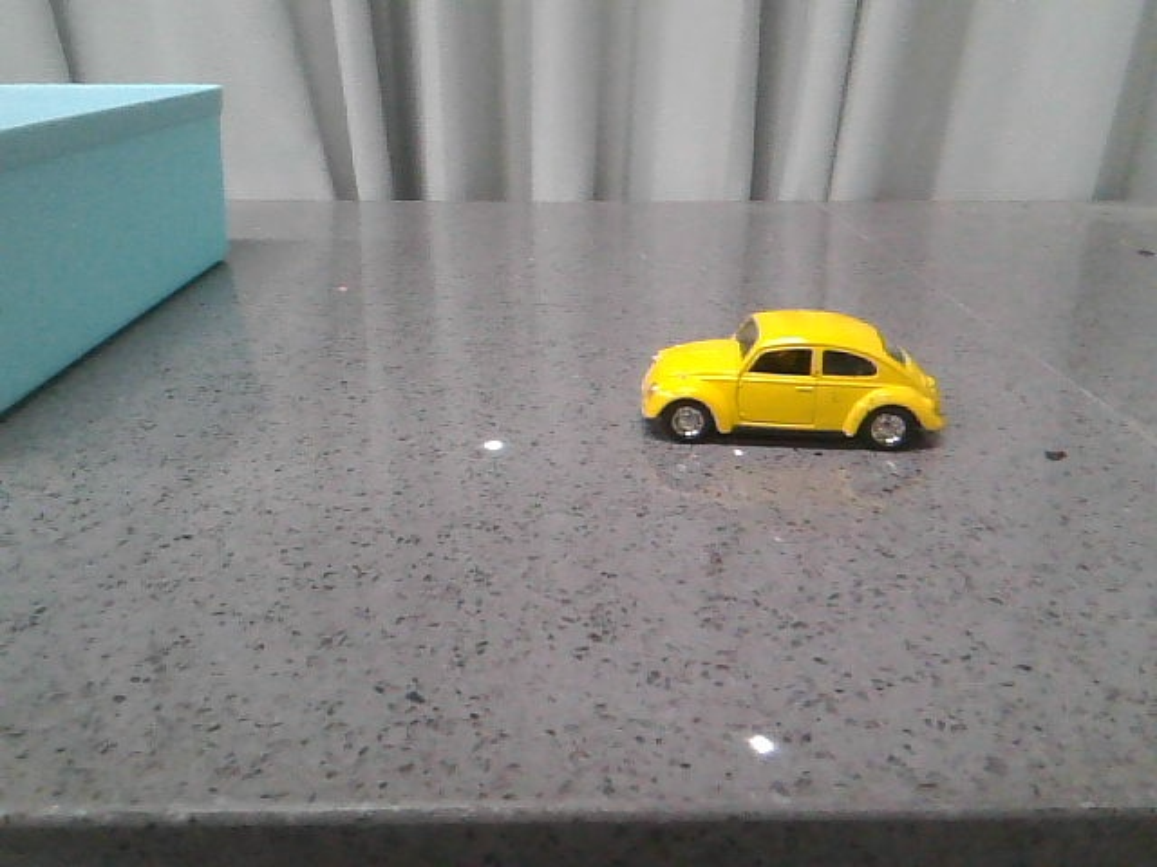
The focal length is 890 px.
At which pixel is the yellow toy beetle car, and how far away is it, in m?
(834, 372), 0.304 m
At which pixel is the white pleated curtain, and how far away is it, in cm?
(328, 100), 79.1 cm
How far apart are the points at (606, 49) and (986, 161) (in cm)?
34.9
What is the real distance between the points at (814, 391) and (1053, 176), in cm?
59.8
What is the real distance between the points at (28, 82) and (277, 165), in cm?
19.4
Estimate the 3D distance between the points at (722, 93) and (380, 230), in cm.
30.7
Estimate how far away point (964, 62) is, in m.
0.776
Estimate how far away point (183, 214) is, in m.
0.484
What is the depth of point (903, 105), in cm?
74.1
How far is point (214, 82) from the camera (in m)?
0.709
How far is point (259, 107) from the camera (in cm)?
71.7
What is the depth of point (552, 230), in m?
0.761
